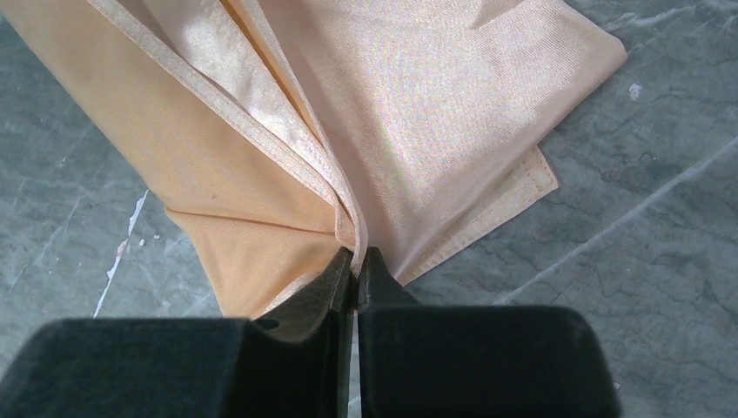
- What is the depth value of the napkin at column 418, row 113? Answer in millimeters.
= 146
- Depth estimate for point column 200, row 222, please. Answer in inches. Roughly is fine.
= 6
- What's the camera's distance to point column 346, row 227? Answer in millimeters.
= 150
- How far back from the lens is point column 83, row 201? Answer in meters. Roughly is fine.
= 0.18
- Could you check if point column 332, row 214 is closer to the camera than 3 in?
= no
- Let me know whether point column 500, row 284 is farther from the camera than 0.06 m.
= yes
